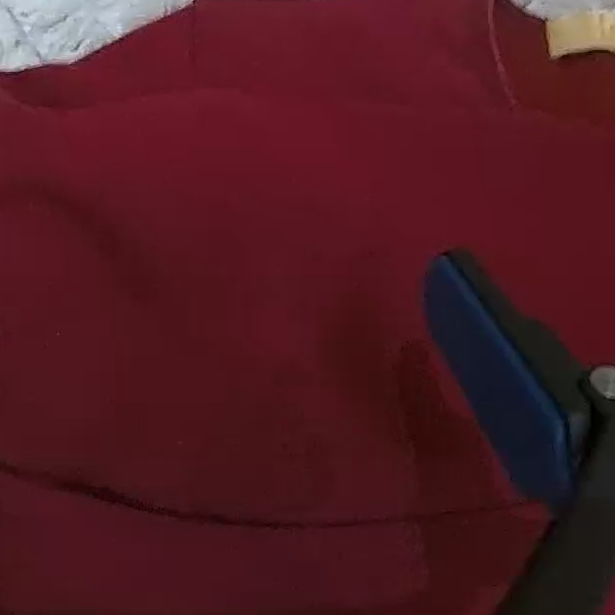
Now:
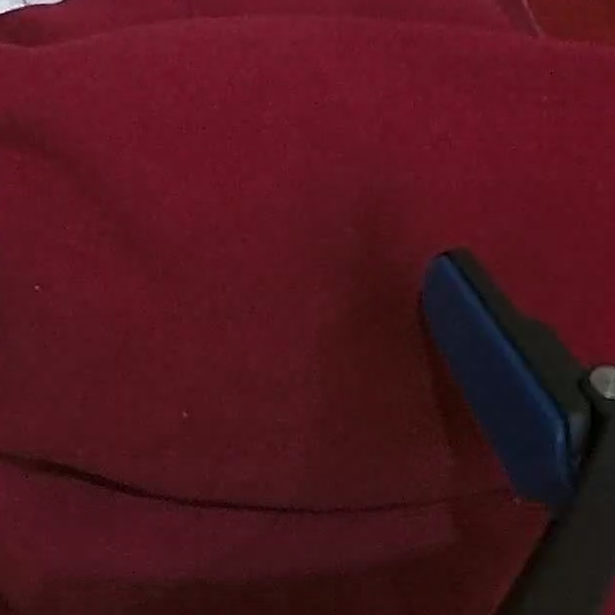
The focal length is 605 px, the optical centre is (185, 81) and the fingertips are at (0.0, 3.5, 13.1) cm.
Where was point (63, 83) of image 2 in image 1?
[86, 147]
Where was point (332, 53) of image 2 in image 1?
[326, 123]
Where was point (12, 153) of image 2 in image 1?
[35, 207]
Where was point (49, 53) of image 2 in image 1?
[68, 119]
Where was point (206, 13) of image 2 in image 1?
[211, 83]
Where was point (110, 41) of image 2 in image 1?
[123, 110]
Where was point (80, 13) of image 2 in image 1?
[93, 77]
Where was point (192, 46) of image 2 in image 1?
[198, 115]
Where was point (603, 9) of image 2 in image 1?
[576, 80]
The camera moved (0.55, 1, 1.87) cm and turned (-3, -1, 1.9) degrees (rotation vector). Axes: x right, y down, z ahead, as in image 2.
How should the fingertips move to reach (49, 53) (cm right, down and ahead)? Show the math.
Match in image 1: (68, 119)
Lens distortion: small
Corrected for the turn = (68, 119) rotated by (3, 1, -1.9) degrees = (80, 91)
Shift in y = 91 - 53 = 38 px
Pixels from centre = 91 - 81 = 10 px
Depth = (focal length * move down - pixels from centre * move ahead) / shift = (605 * 1 - 10 * 1.87) / 38 = (605 - 18.7) / 38 = 586.3 / 38 = 15.4 cm
Right of the camera = (x - centre x) * depth / focal length = (49 - 185) * 15.4 / 605 = -3.5 cm
Down from the camera = (y - centre y) * depth / focal length = (53 - 81) * 15.4 / 605 = -0.7 cm
From the fingertips = (right, down, depth) - fingertips = (-3.5, -0.7, 15.4) - (0.0, 3.5, 13.1) = (-3.5, -4.2, 2.3) cm
If I closed now, would that point be between the fingertips? no
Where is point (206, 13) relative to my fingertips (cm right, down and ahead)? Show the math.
Match in image 1: (211, 83)
Lens distortion: small
Corrected for the turn = (211, 83) rotated by (3, 1, -1.9) degrees = (221, 50)
Shift in y = 50 - 13 = 37 px
Pixels from centre = 50 - 81 = -31 px
Depth = (focal length * move down - pixels from centre * move ahead) / shift = (605 * 1 - (-31) * 1.87) / 37 = (605 - (-57.97)) / 37 = 662.97 / 37 = 17.9 cm
Right of the camera = (x - centre x) * depth / focal length = (206 - 185) * 17.9 / 605 = 0.6 cm
Down from the camera = (y - centre y) * depth / focal length = (13 - 81) * 17.9 / 605 = -2.0 cm
From the fingertips = (right, down, depth) - fingertips = (0.6, -2.0, 17.9) - (0.0, 3.5, 13.1) = (0.6, -5.5, 4.8) cm
If I closed now, would that point be between the fingertips? no
